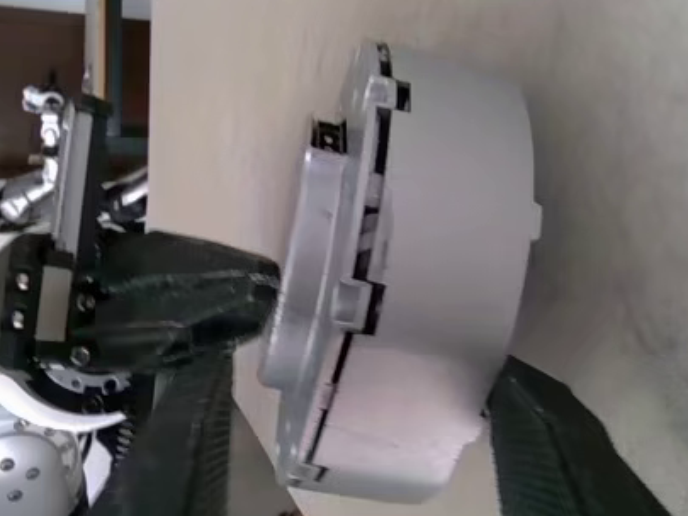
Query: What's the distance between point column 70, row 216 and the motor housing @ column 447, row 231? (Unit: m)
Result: 0.105
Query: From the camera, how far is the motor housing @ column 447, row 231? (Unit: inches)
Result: 3.7
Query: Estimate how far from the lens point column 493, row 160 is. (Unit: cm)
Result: 10.1
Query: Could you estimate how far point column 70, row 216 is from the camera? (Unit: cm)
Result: 16.0
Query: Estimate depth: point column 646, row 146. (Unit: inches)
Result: 4.5
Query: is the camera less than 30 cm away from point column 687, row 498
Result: Yes.
